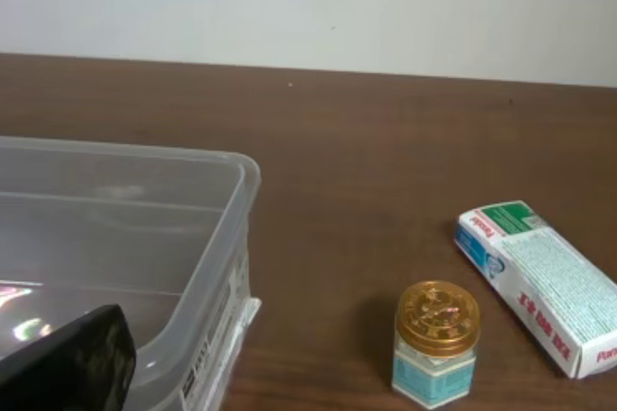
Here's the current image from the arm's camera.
<question>Checking alignment with the small gold-lidded jar: does the arm go left or right?</question>
<answer>Right</answer>
<question>How far must the jaws travel forward to reach the level of the small gold-lidded jar?</question>
<answer>12.0 cm</answer>
